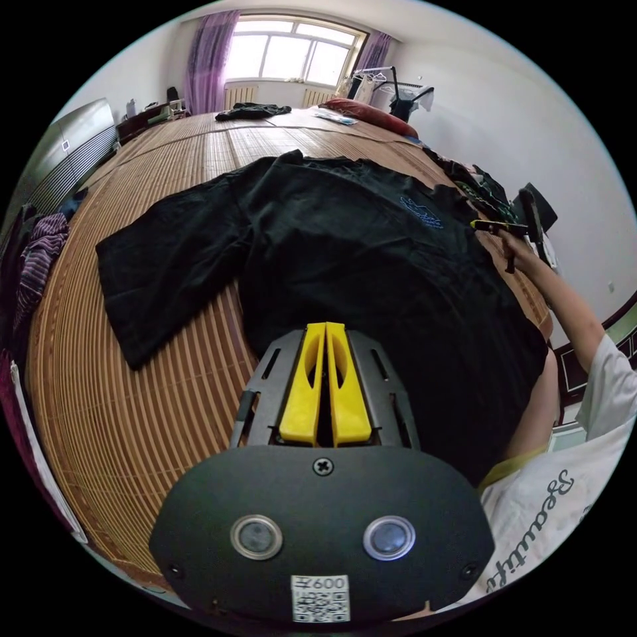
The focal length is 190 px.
I want to know how far the spot at (269, 198) is from the camera. I need it in centimetres. ~26.1 cm
At what distance from the camera does the spot at (419, 217) appear? I need it in centimetres. ~35.6 cm
Which one's further back, the spot at (402, 315) or the spot at (300, 194)? the spot at (300, 194)
Q: distance between the spot at (419, 217) and the spot at (269, 198)? I need it in centimetres. ~32.8 cm
So how far away from us is the spot at (280, 325) in this picture? I need it in centimetres. ~18.5 cm
Tell me the depth offset from the spot at (335, 246) to the spot at (407, 240). I need it in centimetres. ~4.8 cm
